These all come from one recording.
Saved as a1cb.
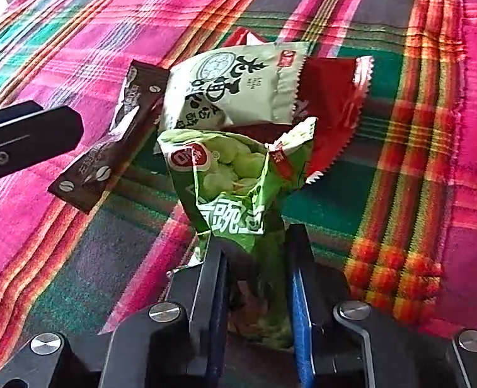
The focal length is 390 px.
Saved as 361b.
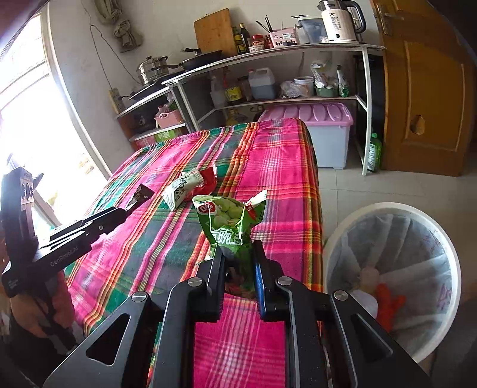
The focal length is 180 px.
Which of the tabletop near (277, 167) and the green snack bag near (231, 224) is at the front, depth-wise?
green snack bag

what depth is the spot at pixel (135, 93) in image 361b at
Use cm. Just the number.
99.4

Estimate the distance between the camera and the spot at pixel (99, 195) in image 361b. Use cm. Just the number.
44.4

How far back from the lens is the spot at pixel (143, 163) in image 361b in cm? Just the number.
49.4

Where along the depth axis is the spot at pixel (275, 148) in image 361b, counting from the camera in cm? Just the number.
33.1

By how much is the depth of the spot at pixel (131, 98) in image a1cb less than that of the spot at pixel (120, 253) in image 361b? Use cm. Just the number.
4.7

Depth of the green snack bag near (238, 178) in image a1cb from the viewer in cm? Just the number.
11.6

